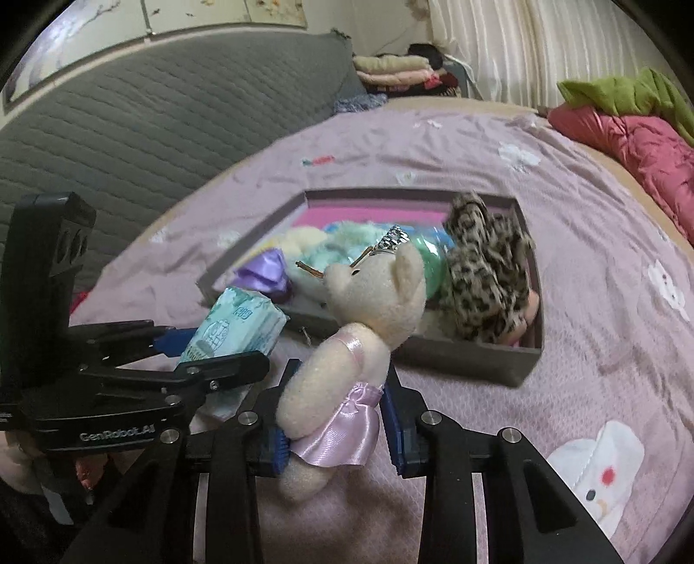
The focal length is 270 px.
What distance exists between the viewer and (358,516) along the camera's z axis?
0.112 m

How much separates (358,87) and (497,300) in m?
1.818

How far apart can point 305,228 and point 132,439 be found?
0.224 m

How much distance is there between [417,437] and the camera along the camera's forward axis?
70mm

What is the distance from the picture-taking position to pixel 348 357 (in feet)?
0.270

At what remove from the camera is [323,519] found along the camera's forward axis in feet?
0.371

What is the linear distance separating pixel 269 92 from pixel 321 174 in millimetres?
707

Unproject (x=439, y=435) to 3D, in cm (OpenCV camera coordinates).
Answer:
(2.8, 4.0, 6.6)

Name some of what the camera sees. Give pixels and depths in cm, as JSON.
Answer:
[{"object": "crowned bear", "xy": [347, 360], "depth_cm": 8.2}]

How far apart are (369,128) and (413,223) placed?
0.507 m

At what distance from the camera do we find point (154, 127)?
0.483 m

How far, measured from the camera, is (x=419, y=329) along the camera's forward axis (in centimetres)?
16.4

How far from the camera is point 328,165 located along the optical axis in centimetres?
50.8

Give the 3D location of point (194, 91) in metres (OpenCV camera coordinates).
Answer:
(-0.461, -0.640, 0.550)

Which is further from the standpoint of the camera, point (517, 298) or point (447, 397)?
point (447, 397)

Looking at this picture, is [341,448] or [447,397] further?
[447,397]

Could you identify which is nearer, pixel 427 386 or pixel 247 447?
pixel 247 447

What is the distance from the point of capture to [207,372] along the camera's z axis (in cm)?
11.9
